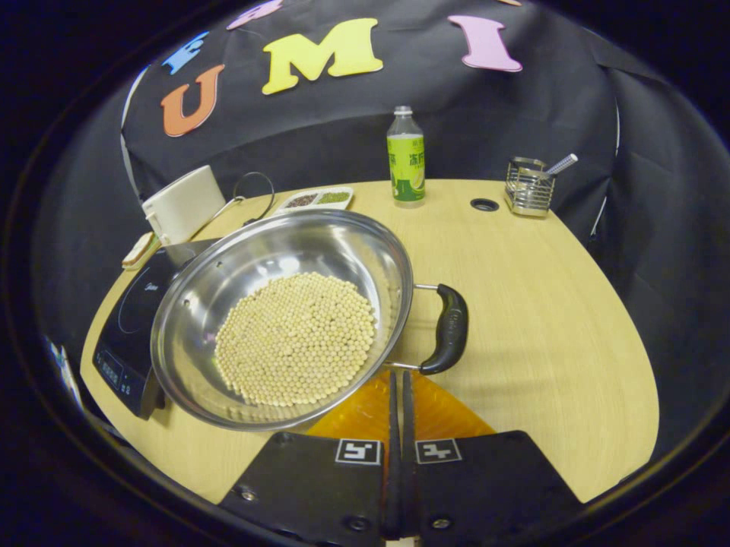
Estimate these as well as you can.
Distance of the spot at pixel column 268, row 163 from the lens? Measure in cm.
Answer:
The spot at pixel column 268, row 163 sits about 68.3 centimetres away.
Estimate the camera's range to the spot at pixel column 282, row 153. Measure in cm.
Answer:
Maybe 65.8 centimetres.
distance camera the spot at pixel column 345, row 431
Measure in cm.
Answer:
Around 8.0 centimetres.
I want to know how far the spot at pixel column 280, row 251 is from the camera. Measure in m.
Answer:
Roughly 0.316 metres.
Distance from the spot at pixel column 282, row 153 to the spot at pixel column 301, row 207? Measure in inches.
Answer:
Approximately 13.7 inches.
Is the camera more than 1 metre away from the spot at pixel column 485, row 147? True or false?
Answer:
False
